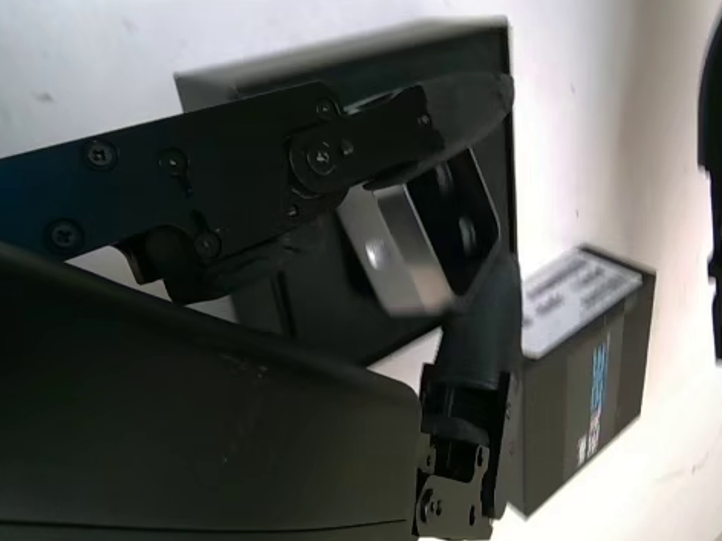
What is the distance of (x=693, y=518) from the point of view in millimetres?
446

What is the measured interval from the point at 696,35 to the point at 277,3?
0.696ft

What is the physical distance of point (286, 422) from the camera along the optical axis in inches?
2.83

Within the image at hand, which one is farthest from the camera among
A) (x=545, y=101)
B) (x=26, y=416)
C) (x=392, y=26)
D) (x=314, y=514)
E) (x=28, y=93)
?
(x=545, y=101)

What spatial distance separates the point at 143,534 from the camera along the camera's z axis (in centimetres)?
6.1

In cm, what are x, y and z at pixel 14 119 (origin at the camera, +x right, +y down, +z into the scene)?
(-7.6, -3.3, 13.1)

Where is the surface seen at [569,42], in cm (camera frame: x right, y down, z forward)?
(7.9, -8.6, 22.0)

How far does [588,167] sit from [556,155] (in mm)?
23

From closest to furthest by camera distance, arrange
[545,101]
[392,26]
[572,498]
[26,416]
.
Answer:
[26,416], [392,26], [545,101], [572,498]

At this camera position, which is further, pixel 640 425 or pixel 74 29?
pixel 640 425

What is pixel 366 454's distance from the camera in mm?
82

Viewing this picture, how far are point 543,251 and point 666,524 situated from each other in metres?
0.28

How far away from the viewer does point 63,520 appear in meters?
0.06

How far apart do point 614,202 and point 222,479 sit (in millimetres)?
245

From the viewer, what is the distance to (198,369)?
0.209 ft

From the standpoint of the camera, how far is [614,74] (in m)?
0.24

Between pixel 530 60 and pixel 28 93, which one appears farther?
pixel 530 60

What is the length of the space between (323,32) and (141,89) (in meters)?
0.05

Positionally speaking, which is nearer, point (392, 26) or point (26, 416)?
point (26, 416)

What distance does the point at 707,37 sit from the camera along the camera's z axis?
27.0 cm

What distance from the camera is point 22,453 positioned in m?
0.05

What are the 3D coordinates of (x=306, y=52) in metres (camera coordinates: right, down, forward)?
(-0.015, -0.060, 0.163)

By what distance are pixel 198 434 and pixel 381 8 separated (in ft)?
0.47
